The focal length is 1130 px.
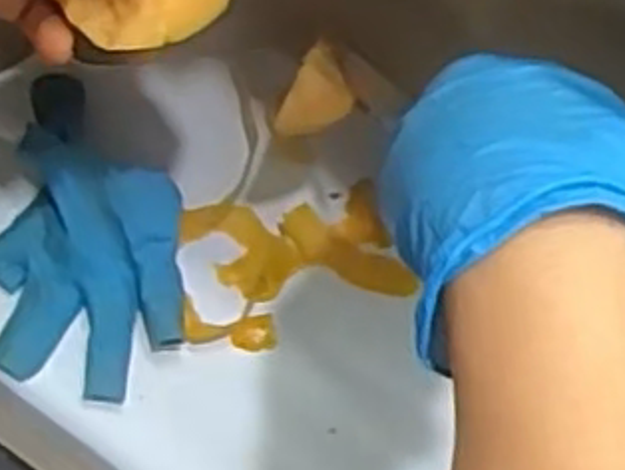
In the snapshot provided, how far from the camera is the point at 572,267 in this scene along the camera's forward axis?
0.264 meters

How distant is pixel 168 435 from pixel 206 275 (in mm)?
79

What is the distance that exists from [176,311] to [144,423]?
0.054m

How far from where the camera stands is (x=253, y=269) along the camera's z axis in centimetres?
55.0

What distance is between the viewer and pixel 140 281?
1.715 feet

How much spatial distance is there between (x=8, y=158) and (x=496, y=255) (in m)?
0.346

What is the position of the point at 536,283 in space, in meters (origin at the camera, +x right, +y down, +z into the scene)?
(0.052, 0.011, 0.262)

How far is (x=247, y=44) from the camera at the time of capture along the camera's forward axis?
58.1 centimetres

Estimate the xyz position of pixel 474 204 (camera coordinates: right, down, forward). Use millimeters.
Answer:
(40, -7, 279)

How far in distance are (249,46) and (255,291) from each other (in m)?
0.127

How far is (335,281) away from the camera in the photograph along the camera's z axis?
553mm

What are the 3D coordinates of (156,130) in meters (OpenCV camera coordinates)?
(-0.078, -0.052, 0.568)

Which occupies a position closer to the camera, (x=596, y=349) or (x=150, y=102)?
(x=596, y=349)

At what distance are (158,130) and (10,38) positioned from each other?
0.083 m

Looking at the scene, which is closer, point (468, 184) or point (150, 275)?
point (468, 184)

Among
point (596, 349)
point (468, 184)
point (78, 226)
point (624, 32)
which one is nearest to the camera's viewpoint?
point (596, 349)

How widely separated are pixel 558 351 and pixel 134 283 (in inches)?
12.05

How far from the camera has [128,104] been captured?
0.570 meters

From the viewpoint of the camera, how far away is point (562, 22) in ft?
1.293

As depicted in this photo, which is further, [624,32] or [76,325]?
[76,325]

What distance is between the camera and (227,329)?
54.4 cm

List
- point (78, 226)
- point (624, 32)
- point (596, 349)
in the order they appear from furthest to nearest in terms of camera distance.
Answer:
1. point (78, 226)
2. point (624, 32)
3. point (596, 349)

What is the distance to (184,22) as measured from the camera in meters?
0.398
